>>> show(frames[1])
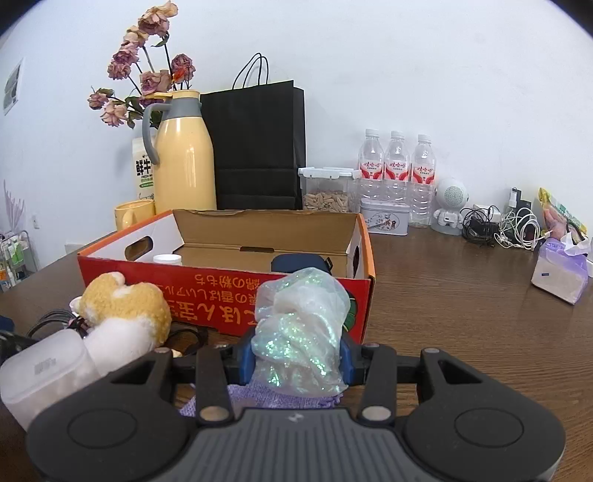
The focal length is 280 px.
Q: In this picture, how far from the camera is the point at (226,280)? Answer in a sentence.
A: The depth of the point at (226,280) is 8.7 inches.
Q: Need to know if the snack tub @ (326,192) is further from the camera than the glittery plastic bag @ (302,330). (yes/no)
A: Yes.
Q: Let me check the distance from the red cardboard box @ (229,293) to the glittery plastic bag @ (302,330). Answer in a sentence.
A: The red cardboard box @ (229,293) and the glittery plastic bag @ (302,330) sit about 4.9 inches from each other.
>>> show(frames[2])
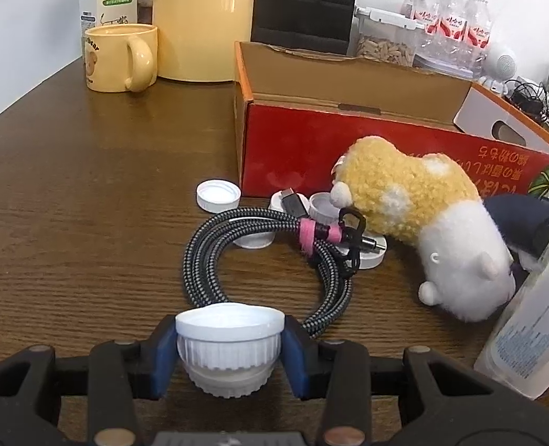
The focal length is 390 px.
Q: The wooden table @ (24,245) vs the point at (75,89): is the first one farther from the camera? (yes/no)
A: No.
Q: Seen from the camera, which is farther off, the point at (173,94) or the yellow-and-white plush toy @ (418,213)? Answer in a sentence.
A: Of the point at (173,94) and the yellow-and-white plush toy @ (418,213), the one farther from the camera is the point at (173,94).
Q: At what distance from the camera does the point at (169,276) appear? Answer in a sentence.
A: From where the picture was taken, the point at (169,276) is about 8.2 inches away.
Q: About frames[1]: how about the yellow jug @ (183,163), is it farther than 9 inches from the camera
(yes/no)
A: Yes.
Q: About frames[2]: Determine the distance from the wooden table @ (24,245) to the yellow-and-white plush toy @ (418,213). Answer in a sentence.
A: Between the wooden table @ (24,245) and the yellow-and-white plush toy @ (418,213), the distance is 9.6 inches.
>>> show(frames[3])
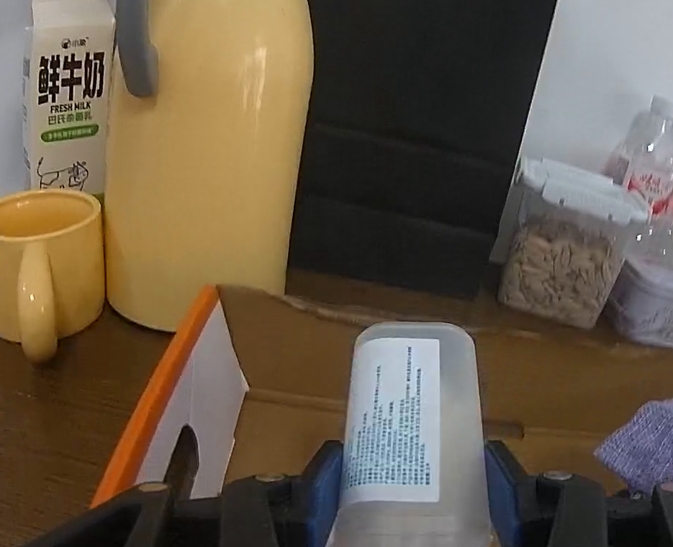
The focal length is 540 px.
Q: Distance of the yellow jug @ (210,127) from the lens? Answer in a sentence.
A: The yellow jug @ (210,127) is at a depth of 12.0 inches.
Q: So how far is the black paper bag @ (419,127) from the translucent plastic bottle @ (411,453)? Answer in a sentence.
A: The distance from the black paper bag @ (419,127) to the translucent plastic bottle @ (411,453) is 13.6 inches.
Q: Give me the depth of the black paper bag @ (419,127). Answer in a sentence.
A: The black paper bag @ (419,127) is at a depth of 16.8 inches.
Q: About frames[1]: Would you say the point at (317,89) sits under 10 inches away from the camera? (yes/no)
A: No.
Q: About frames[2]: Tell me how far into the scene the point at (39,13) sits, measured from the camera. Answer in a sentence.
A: As far as I can tell, the point at (39,13) is 24.0 inches from the camera.
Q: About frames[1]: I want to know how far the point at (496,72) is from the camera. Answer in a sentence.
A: The image puts the point at (496,72) at a depth of 17.2 inches.
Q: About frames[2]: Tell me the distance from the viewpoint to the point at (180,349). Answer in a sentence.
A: The depth of the point at (180,349) is 4.9 inches.
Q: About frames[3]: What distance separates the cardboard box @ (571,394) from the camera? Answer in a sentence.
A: As far as I can tell, the cardboard box @ (571,394) is 11.8 inches from the camera.
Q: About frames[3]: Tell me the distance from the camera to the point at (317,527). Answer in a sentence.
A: Measured from the camera, the point at (317,527) is 3.9 inches away.
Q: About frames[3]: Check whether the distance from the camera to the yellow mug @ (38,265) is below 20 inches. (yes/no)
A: Yes.
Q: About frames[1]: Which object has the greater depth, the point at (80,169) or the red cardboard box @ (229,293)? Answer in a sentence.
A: Between the red cardboard box @ (229,293) and the point at (80,169), the one that lies farther from the camera is the point at (80,169).
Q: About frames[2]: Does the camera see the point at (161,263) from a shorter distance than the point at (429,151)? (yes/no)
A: Yes.
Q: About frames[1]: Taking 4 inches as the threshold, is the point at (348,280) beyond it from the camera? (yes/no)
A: Yes.
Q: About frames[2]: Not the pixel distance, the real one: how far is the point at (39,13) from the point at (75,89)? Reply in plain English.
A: Straight-line distance, the point at (39,13) to the point at (75,89): 14.7 inches.
